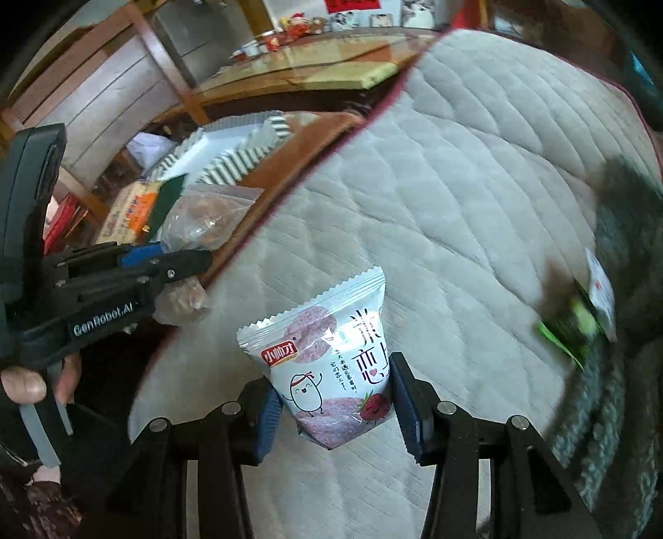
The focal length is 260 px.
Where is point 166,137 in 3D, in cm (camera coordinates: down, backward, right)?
(-139.0, -157.7, -146.6)

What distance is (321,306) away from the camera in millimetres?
99

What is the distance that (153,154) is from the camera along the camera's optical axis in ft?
5.150

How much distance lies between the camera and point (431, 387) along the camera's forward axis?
0.283 ft

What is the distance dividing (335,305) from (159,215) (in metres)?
0.269

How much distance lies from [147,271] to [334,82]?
0.538m

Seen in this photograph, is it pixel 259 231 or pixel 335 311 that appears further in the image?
pixel 259 231

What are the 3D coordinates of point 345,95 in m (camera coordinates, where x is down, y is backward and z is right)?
(-0.446, -0.443, 0.028)

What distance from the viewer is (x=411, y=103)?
12.28 inches

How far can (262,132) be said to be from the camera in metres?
0.257

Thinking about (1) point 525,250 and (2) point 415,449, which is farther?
(1) point 525,250

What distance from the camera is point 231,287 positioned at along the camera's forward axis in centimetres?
24.5

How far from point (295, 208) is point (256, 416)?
23.6 cm

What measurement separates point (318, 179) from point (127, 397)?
362 millimetres

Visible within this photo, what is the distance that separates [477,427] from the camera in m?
0.062

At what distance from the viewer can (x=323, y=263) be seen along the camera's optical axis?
0.730 ft

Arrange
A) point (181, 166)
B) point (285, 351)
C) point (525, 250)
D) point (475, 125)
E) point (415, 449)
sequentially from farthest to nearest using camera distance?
1. point (181, 166)
2. point (475, 125)
3. point (525, 250)
4. point (285, 351)
5. point (415, 449)

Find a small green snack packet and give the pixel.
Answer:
(576, 328)
